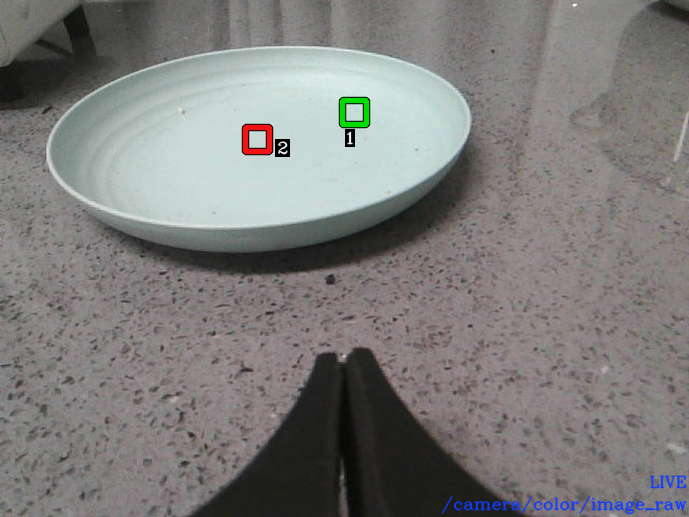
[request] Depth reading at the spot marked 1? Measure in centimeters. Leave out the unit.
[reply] 31.7
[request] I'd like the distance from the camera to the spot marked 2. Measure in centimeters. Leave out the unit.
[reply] 29.4
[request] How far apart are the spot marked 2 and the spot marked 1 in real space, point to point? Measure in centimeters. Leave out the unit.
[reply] 6.3
